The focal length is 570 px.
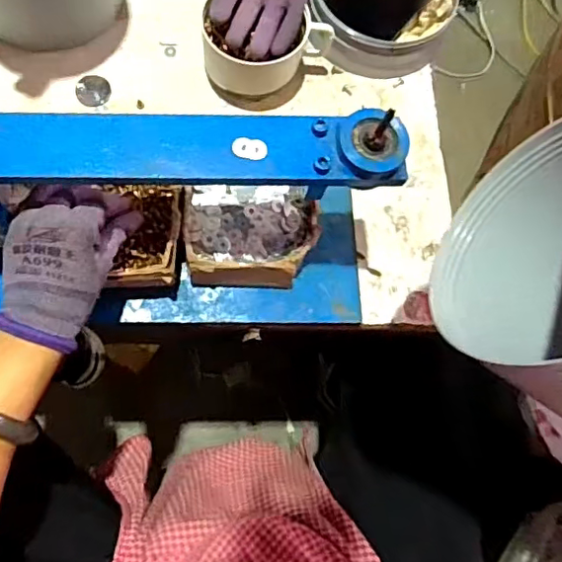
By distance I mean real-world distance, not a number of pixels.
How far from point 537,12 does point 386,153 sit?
1377mm

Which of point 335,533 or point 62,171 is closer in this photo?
point 62,171

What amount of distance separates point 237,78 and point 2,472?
41.2cm

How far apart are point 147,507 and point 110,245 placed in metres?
0.294

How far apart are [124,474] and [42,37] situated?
49.1 cm

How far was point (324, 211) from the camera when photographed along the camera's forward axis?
0.563m

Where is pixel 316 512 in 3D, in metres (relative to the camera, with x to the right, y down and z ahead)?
(0.031, 0.223, 0.642)

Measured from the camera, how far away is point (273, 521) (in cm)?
59.1

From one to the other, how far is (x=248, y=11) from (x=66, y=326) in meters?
0.341

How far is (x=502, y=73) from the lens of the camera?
1.391 meters

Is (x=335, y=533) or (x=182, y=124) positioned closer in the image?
(x=182, y=124)

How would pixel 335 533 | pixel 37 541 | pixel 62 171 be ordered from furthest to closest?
1. pixel 335 533
2. pixel 37 541
3. pixel 62 171

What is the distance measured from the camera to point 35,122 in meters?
0.382

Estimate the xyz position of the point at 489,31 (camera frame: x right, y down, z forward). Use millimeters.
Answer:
(539, -661, 1427)

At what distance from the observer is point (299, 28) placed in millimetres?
545

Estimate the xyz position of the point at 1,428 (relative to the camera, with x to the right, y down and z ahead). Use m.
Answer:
(-0.191, 0.094, 0.396)

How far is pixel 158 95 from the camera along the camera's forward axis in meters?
0.578

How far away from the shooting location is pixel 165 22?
59.4 centimetres

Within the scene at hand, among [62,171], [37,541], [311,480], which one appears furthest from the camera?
[311,480]

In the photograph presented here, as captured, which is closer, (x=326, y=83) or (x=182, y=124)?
(x=182, y=124)

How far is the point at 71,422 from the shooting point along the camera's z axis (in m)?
1.111

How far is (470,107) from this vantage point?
4.658 ft

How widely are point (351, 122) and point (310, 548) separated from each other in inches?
15.34
